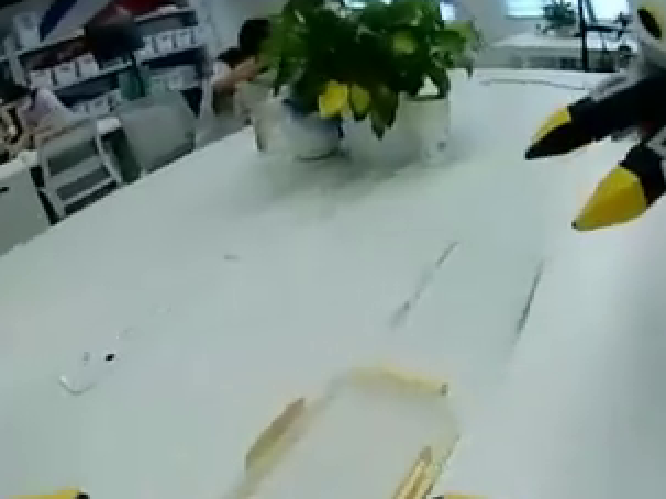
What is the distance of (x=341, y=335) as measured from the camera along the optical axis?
15.90 inches

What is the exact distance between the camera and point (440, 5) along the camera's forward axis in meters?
0.698

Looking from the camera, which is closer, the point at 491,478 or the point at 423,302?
the point at 491,478

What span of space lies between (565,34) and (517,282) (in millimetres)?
4098

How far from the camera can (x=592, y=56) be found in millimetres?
2456

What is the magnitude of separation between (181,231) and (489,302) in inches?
19.06

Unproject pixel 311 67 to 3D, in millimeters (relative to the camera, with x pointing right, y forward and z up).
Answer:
(-27, 687, 285)

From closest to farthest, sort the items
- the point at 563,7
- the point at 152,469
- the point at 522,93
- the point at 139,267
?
1. the point at 152,469
2. the point at 139,267
3. the point at 522,93
4. the point at 563,7

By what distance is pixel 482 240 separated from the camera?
0.513m

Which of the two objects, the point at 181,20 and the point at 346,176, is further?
the point at 181,20

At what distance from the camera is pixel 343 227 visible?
0.602m

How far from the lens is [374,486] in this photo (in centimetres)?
26.0

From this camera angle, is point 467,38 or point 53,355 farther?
point 467,38

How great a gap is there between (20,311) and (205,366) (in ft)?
1.226

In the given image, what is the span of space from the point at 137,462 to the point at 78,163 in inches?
115.07

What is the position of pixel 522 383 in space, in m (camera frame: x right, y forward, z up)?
(0.143, 0.315, -0.095)

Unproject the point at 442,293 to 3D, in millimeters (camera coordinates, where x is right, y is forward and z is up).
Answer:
(106, 435, -41)

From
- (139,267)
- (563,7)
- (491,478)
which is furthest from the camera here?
(563,7)

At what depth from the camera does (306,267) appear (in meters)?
0.527

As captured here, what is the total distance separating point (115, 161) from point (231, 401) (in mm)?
2980

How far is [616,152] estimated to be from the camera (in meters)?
0.714

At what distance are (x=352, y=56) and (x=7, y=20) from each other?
19.859 feet

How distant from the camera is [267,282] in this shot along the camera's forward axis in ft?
1.671
